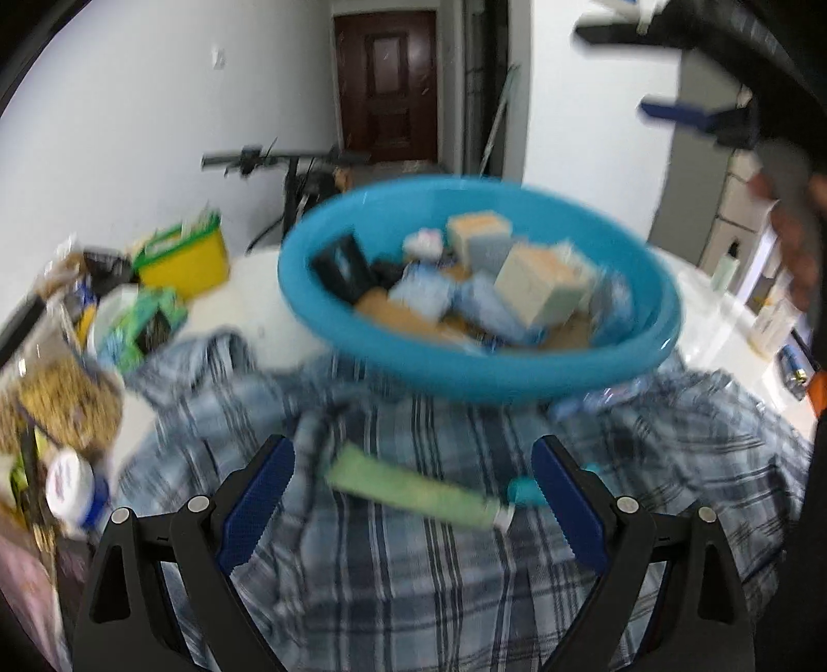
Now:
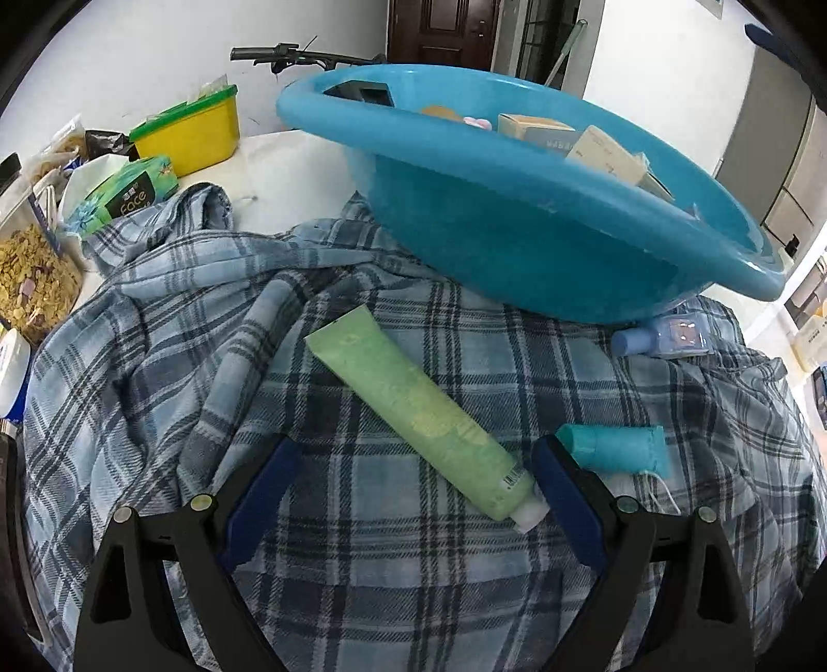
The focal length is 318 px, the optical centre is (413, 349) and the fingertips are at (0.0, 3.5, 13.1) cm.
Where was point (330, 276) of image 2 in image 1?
[342, 405]
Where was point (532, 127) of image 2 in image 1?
[473, 236]
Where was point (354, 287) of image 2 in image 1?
[360, 412]
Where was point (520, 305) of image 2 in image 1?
[477, 402]
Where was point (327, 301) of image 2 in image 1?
[345, 424]
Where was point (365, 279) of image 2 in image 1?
[366, 405]
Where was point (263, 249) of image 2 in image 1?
[290, 390]
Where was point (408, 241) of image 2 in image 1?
[389, 371]
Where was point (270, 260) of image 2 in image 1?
[300, 402]
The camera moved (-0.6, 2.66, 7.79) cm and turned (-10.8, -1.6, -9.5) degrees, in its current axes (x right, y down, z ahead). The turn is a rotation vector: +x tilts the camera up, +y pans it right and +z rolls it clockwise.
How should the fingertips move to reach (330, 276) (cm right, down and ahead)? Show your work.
Same point in image 1: (342, 405)
Lens distortion: too large to triangulate
Depth by eye ≈ 15.0 cm
Right of the camera ≈ -4.1 cm
Down from the camera ≈ -3.6 cm
From the fingertips = (right, down, depth) - fingertips = (-4.1, -3.6, 15.0) - (0.0, 3.5, 13.1) = (-4.1, -7.1, 1.9) cm
Is that point where the fingertips would close? no
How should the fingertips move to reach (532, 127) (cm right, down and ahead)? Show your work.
Same point in image 1: (473, 236)
Lens distortion: too large to triangulate
Depth by eye ≈ 20.9 cm
Right of the camera ≈ 10.2 cm
Down from the camera ≈ -19.0 cm
From the fingertips = (right, down, depth) - fingertips = (10.2, -19.0, 20.9) - (0.0, 3.5, 13.1) = (10.2, -22.5, 7.8) cm
Is that point where the fingertips would close? no
